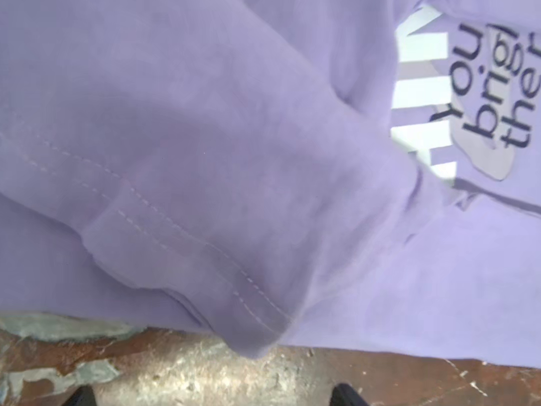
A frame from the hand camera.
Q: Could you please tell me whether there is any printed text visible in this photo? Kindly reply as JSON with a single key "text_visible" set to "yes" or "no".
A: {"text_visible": "yes"}
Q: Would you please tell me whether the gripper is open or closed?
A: It is open.
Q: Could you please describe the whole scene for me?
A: A piece of lavender fabric, which looks like a garment, lies partly folded over itself, with a stitched hem visible on the folded part. A print with white stripes and dark lettering shows at the upper right. Below the fabric is a worn, mottled brown and grey surface, and two dark gripper tips are just visible at the bottom edge.
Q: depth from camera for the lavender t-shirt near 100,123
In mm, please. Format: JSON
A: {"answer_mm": 86}
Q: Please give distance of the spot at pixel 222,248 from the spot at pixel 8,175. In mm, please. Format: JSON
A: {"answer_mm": 62}
